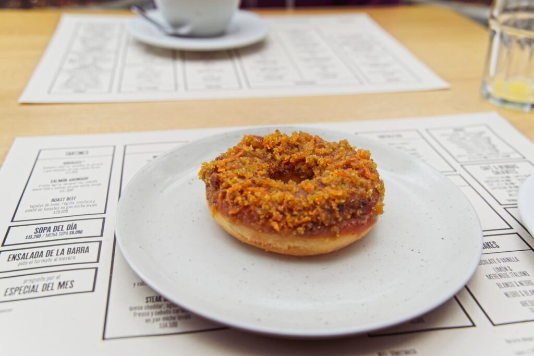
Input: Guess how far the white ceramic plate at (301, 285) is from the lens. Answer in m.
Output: 0.422 meters.
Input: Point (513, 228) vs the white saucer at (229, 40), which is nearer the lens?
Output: Point (513, 228).
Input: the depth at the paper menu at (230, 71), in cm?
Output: 68.0 centimeters.
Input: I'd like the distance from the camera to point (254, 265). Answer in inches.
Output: 17.0 inches.
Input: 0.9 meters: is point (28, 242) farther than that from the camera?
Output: No.
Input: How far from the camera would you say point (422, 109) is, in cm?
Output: 62.0 centimeters.
